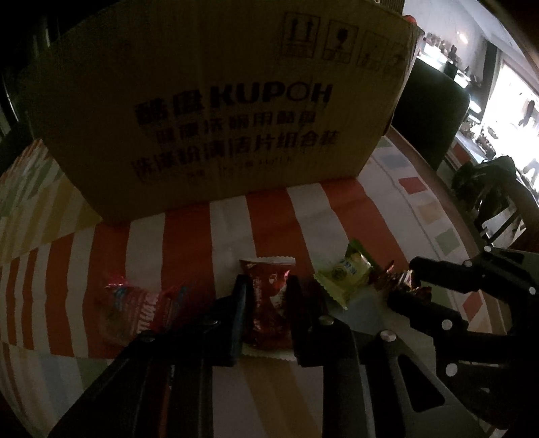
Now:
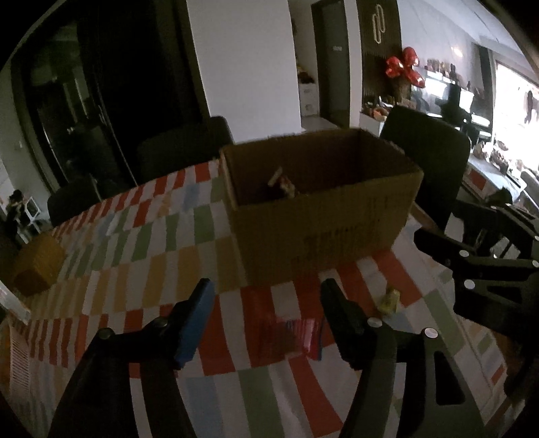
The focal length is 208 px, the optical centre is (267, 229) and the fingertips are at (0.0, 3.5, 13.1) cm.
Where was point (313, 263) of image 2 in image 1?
[186, 178]
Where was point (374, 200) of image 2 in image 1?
[307, 25]
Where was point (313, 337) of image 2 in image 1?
[155, 319]
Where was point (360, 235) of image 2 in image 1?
[285, 121]
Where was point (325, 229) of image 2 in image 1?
[181, 85]
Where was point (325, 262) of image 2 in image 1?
[215, 179]
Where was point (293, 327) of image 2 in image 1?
[123, 300]
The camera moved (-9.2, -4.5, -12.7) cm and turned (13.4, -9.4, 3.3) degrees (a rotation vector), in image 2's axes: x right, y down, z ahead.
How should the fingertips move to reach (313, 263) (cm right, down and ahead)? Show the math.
In image 1: (186, 178)
Lens distortion: small
Without the rotation = (186, 178) rotated by (-13.4, 9.4, -3.3) degrees = (224, 232)
Shift in x = 224 - 313 = -89 px
Pixels from centre = 224 - 267 = -43 px
Depth = (focal length · move right - pixels from centre · move ahead) / shift = (208 · (-9.2) - (-43) · (-12.7)) / (-89) = (-1913.6 - 546.1) / (-89) = -2459.7 / (-89) = 27.6 cm
Right of the camera ≈ 6.3 cm
Down from the camera ≈ 4.7 cm
From the fingertips = (right, down, depth) - fingertips = (6.3, 4.7, 27.6) - (0.0, 3.5, 13.1) = (6.3, 1.2, 14.5) cm
Between the fingers? no
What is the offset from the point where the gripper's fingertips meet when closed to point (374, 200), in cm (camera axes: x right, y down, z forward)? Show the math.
In image 1: (307, 25)
Lens distortion: too large to triangulate
Depth ≈ 20.1 cm
Right of the camera ≈ 11.6 cm
Down from the camera ≈ -3.1 cm
From the fingertips = (right, down, depth) - fingertips = (11.6, -3.1, 20.1) - (0.0, 3.5, 13.1) = (11.6, -6.6, 7.0) cm
Between the fingers? no
